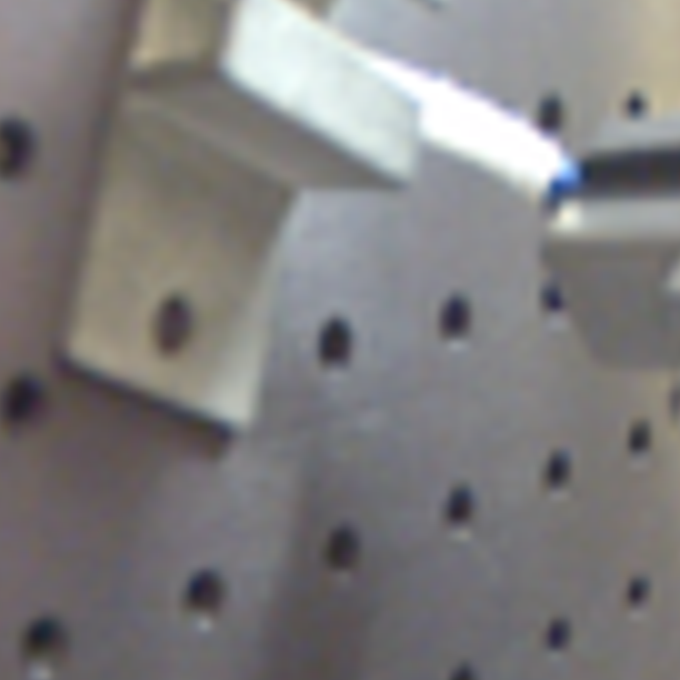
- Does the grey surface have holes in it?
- Yes, it does.
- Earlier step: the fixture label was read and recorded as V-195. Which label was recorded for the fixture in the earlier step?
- The recorded fixture label was V-195.
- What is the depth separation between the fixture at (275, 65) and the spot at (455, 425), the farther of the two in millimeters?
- 58 mm.
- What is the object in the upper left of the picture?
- It is an angular, pale metal bracket-like piece.
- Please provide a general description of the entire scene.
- The blurry photo shows a grey metal surface perforated with rows of dark holes. An angular, pale metal piece with a hole in it occupies the upper left, and a grey object with a dark slot enters from the right edge. A bright white strip extends between them near the top.
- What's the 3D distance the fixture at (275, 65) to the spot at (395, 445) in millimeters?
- 64 mm.
